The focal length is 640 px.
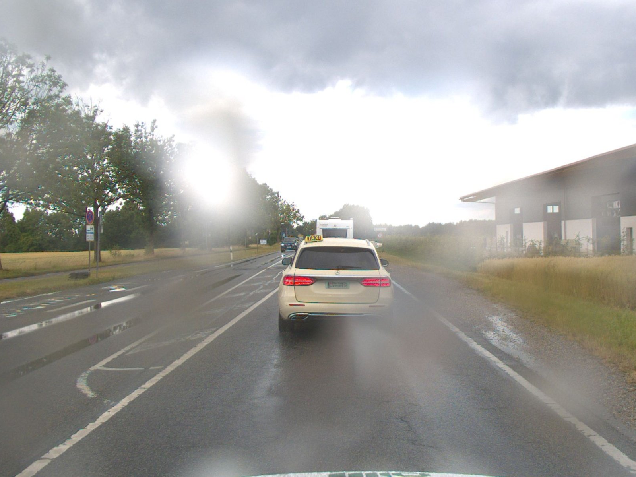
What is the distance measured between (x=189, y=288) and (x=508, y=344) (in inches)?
509

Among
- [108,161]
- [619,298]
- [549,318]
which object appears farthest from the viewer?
[108,161]

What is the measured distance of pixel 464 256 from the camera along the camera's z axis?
1475 inches

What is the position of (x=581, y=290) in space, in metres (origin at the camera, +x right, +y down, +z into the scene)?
(7.83, 1.49, 18.78)

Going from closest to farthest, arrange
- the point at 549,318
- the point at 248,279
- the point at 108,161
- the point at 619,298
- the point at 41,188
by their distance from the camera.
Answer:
the point at 549,318
the point at 619,298
the point at 248,279
the point at 41,188
the point at 108,161

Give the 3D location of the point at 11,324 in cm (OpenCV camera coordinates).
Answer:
(-593, 159, 1269)

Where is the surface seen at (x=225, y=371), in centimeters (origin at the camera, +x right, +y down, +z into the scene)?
(-106, 146, 745)

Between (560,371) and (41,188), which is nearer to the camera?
(560,371)

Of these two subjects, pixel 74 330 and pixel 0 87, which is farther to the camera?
pixel 0 87

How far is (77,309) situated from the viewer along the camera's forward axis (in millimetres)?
15364

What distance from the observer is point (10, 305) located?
17.5m

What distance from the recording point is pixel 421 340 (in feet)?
31.5

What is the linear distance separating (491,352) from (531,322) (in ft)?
12.0

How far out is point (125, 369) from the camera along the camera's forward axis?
25.0ft

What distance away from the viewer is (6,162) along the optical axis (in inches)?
1290

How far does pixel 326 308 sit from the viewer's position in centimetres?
920

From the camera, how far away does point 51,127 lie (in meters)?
30.6

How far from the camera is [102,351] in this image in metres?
8.86

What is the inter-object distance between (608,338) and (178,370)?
19.3ft

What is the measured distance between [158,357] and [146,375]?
1.18 m

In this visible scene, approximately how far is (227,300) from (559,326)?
8.10 metres

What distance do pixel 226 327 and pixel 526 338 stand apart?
16.1 ft
